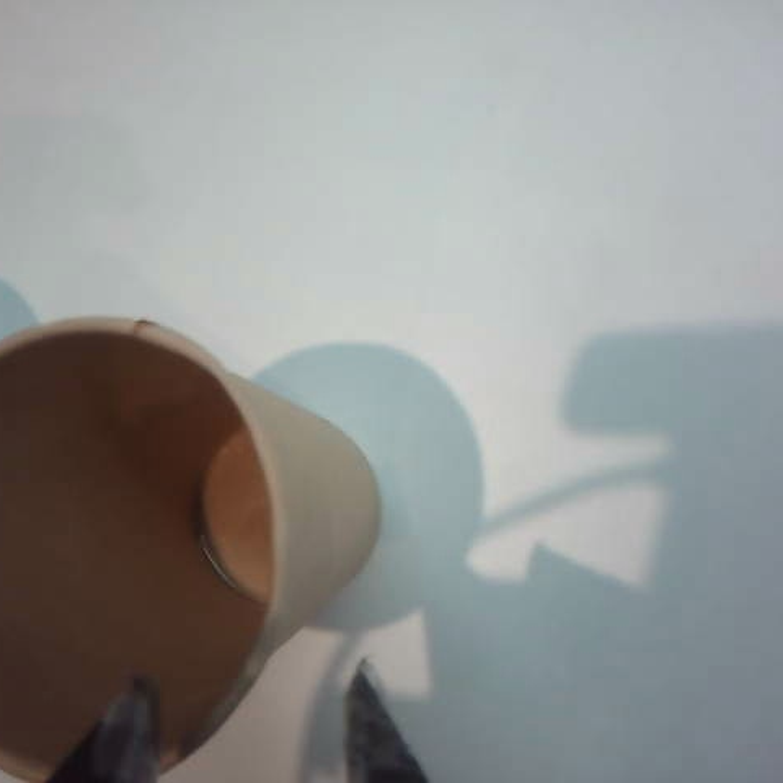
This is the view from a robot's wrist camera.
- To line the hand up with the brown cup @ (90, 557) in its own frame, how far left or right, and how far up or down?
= Left 0.045 metres / down 0.038 metres.
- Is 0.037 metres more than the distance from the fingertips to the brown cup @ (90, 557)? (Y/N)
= N.
